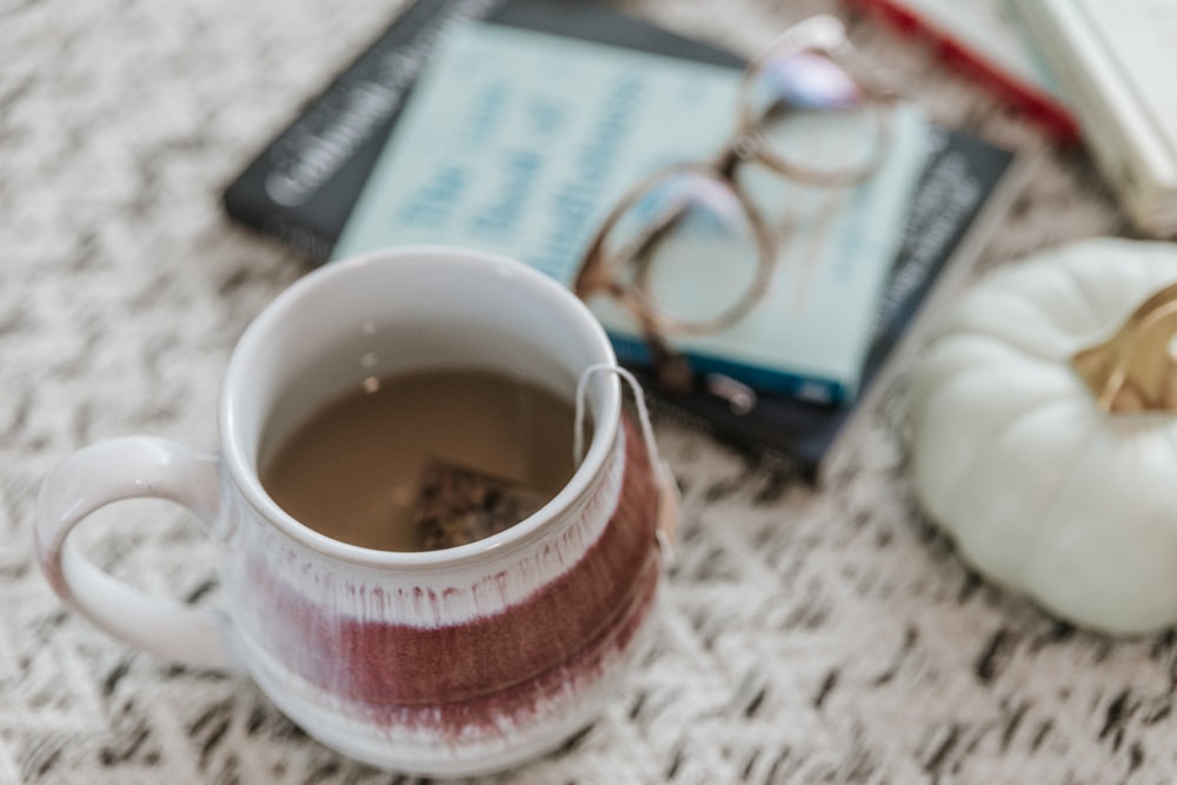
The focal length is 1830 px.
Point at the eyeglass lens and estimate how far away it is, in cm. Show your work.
Pixel: (686, 247)
Opposite edges: (649, 184), (726, 316)
Size in pixels = √((726 − 649)² + (316 − 184)²) = 153 px
True size ≈ 4.9 cm
Depth = focal length × true size / size in pixels = 1830 × 4.9 / 153 = 58.6 cm
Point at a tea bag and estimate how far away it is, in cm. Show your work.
Pixel: (467, 505)
Opposite edges: (416, 511), (549, 496)
Size in pixels = √((549 − 416)² + (511 − 496)²) = 134 px
True size ≈ 3.4 cm
Depth = focal length × true size / size in pixels = 1830 × 3.4 / 134 = 46.4 cm
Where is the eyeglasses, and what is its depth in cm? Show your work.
Pixel: (715, 206)
Opposite edges: (633, 316), (856, 54)
Size in pixels = √((856 − 633)² + (316 − 54)²) = 344 px
True size ≈ 11.0 cm
Depth = focal length × true size / size in pixels = 1830 × 11.0 / 344 = 58.5 cm
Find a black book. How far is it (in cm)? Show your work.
Pixel: (912, 280)
Opposite edges: (736, 446), (1011, 153)
Size in pixels = √((1011 − 736)² + (446 − 153)²) = 402 px
True size ≈ 12.6 cm
Depth = focal length × true size / size in pixels = 1830 × 12.6 / 402 = 57.4 cm
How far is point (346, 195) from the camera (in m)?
0.587
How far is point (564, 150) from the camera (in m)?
0.599
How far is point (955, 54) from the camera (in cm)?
63.9
